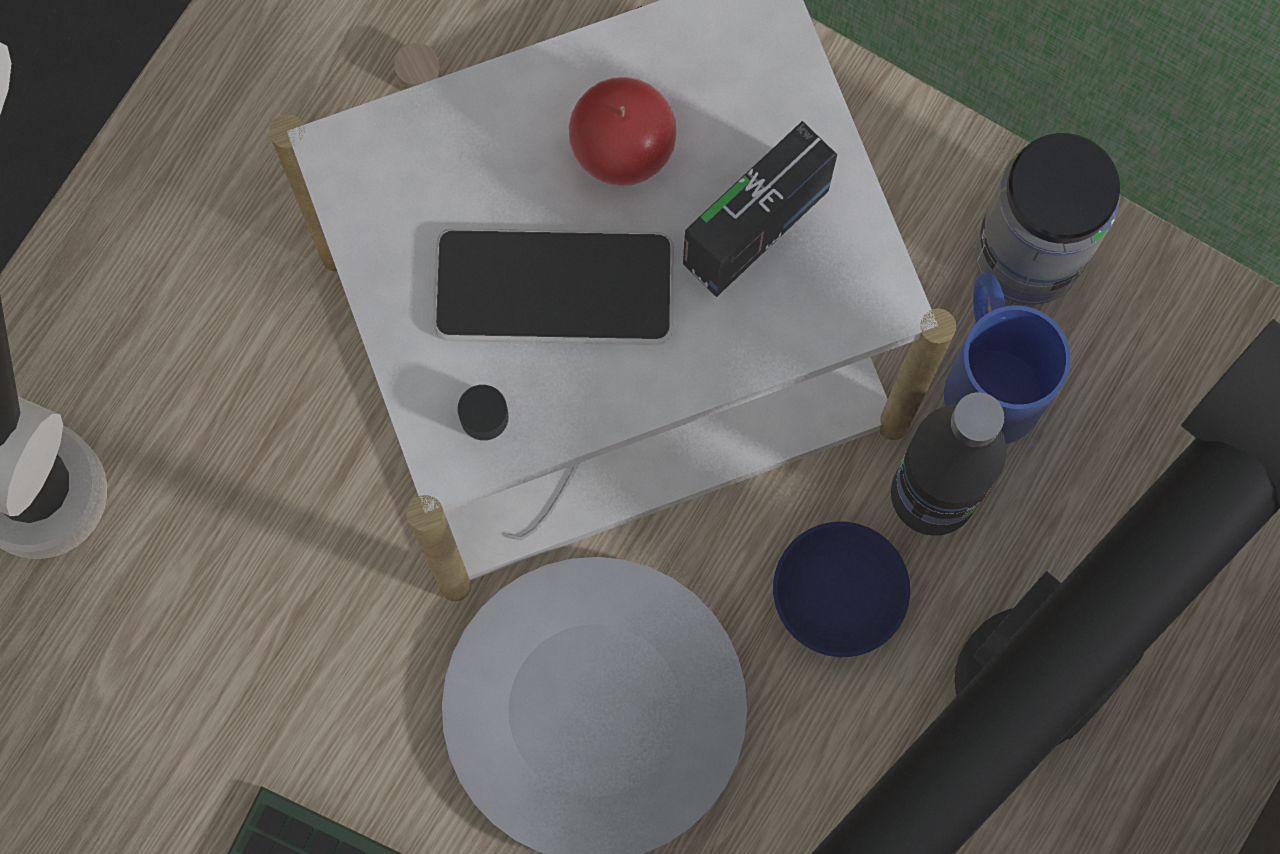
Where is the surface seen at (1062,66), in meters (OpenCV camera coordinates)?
(0.388, -0.331, 2.307)

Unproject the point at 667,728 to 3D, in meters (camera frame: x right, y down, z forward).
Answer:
(0.019, 0.203, 1.694)

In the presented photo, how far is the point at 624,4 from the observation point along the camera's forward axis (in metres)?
1.814

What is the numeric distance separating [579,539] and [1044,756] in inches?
18.99

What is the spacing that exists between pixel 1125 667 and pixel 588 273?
399mm

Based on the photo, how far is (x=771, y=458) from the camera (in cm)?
172.2

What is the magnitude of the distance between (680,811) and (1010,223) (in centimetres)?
44.5

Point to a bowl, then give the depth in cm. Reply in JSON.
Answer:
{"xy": [841, 589], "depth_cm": 171.5}

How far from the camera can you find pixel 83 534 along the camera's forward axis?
171.0cm

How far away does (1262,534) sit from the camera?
68.07 inches

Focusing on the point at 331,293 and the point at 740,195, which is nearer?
the point at 740,195

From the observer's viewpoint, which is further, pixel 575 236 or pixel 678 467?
pixel 678 467

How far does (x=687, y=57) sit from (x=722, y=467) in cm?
31.9

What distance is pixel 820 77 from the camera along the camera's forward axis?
5.001 ft

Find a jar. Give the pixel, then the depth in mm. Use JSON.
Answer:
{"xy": [1048, 217], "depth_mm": 1619}

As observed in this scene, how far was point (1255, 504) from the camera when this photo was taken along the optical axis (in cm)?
127.7

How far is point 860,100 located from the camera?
1.799 metres

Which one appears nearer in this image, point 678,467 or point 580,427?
point 580,427

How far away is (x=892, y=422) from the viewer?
1.697 meters
